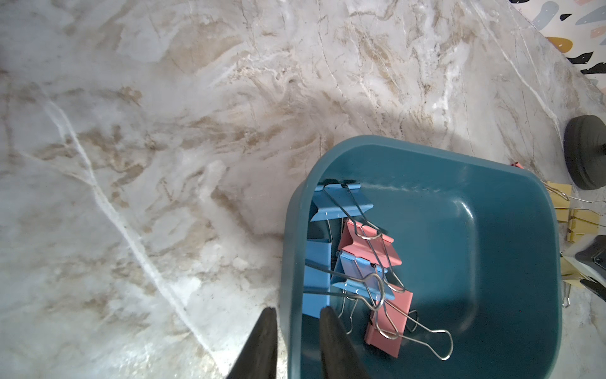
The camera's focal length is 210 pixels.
- sideways alignment to the pink clip at (352, 243) (inches; use signs: + is left): -1.7
- forward distance from the jaw tips along the tool axis to the pink clip at (352, 243) (inches): 2.9
